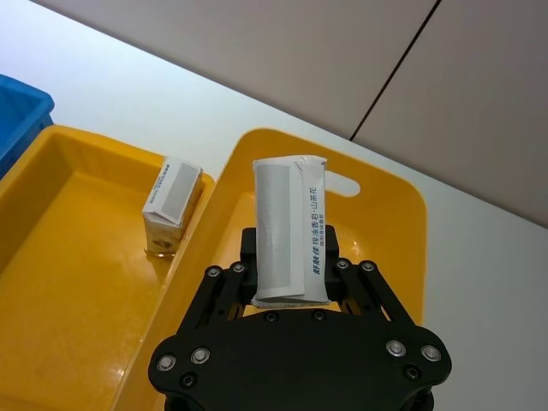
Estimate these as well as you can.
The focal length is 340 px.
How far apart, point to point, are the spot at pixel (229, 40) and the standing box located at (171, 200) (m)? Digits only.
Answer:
0.254
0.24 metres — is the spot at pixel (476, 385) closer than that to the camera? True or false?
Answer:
false
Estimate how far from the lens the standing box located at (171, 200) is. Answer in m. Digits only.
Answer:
0.280
